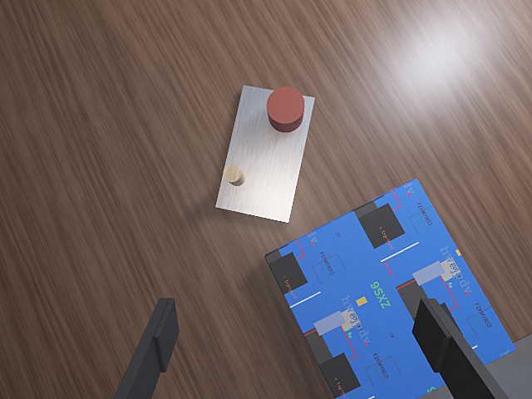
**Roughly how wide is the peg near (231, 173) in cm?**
1.9

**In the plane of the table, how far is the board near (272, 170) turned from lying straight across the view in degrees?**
78

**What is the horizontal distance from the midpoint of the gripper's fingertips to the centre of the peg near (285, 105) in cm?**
15.6

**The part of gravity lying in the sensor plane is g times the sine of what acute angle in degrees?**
7

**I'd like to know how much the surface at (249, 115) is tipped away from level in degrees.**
0

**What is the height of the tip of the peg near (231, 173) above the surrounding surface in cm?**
3.2

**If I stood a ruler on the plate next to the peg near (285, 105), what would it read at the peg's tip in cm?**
3.1

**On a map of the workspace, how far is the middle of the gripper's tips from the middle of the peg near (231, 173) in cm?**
10.4

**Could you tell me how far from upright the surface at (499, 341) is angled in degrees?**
90

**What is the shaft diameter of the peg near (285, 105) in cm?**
4.0

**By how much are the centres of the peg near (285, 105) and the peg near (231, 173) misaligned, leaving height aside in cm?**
9.2

